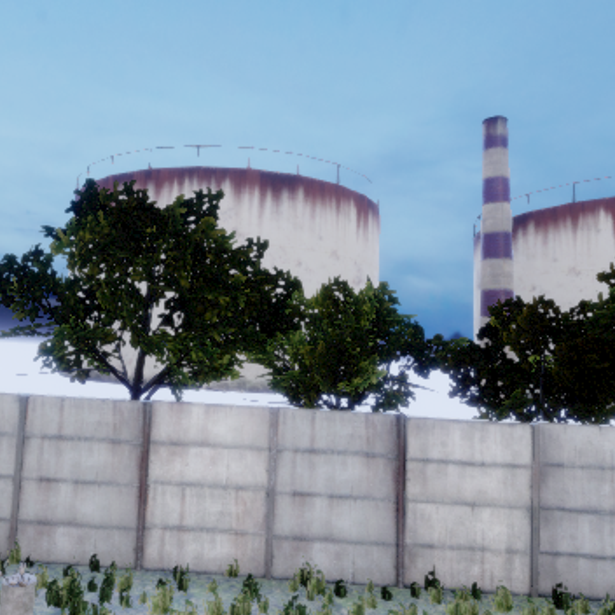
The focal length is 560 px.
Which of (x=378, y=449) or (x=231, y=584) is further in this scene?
(x=378, y=449)

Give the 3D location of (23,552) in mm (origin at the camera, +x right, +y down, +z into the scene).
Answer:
(-6488, 5584, 12063)

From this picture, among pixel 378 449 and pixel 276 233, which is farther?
pixel 276 233

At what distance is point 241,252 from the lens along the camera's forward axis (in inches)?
554

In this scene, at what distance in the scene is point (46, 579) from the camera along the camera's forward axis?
1090 centimetres

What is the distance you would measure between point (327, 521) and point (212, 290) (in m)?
6.13

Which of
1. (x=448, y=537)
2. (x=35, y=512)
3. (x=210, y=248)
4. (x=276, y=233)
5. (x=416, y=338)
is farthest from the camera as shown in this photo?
(x=276, y=233)

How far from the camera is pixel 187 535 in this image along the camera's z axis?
41.3ft

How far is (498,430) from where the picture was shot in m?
13.5

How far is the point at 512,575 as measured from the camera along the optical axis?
44.2ft

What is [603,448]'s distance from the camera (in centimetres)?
1401

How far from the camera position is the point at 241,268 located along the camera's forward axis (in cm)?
1781

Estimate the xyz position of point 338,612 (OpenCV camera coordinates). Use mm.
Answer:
(475, 5973, 11515)

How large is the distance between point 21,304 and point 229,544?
27.2 ft

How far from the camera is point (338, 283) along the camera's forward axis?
19.6 meters

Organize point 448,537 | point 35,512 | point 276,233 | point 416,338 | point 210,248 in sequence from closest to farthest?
point 35,512, point 448,537, point 210,248, point 416,338, point 276,233

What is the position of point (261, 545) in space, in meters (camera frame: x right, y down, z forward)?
(-1.15, 5.34, 12.81)

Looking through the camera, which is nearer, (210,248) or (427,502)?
(427,502)

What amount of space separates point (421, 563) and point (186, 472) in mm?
5577

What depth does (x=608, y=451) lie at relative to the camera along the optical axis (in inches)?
552

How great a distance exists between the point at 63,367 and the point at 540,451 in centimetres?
1188

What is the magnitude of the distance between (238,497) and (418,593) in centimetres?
423

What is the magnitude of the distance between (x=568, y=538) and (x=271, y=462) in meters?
6.73
